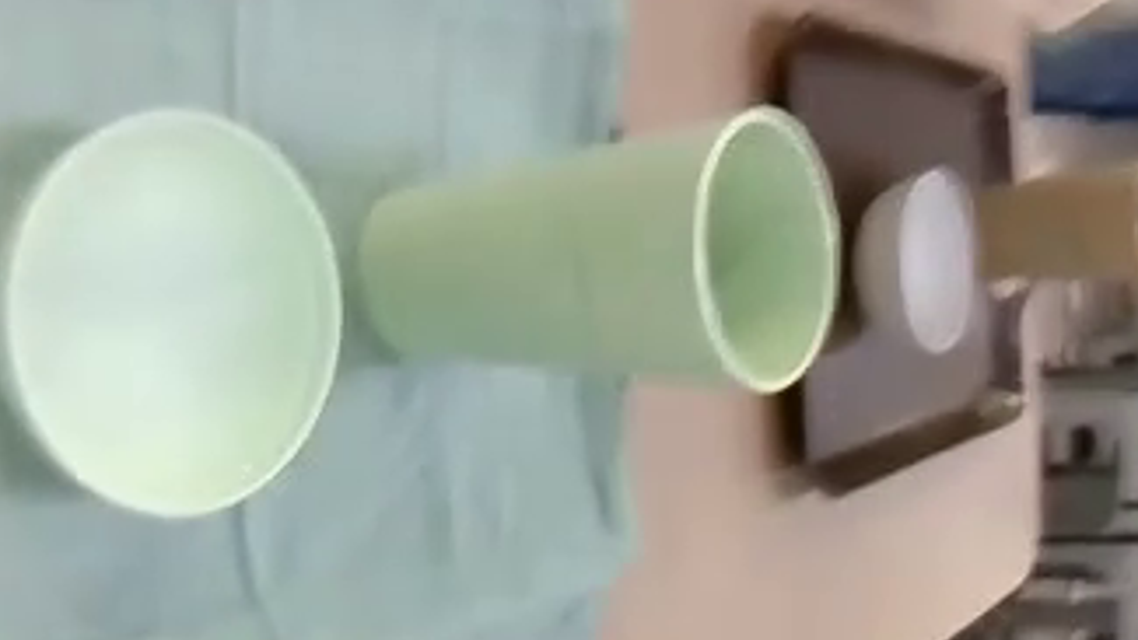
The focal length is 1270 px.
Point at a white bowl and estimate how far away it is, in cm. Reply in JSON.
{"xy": [922, 229], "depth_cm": 78.1}
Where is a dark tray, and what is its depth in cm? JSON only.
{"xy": [891, 113], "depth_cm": 84.2}
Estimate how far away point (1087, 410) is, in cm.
257.0
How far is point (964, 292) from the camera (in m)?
0.845
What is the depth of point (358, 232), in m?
0.478
